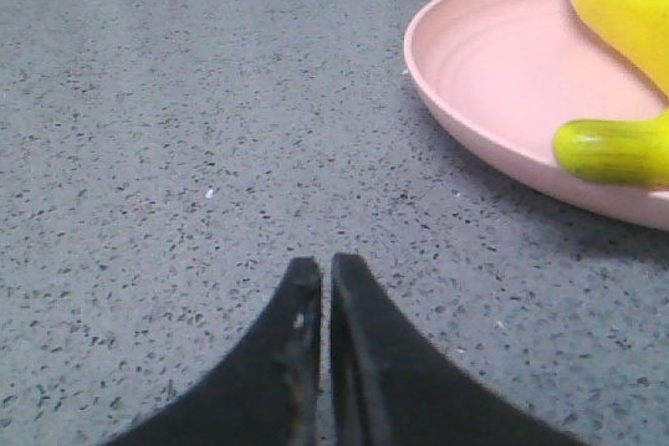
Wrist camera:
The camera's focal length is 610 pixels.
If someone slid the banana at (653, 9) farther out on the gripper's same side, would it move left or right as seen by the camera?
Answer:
Right
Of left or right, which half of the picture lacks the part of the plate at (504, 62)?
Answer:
Left
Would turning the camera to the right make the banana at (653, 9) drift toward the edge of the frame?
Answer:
No
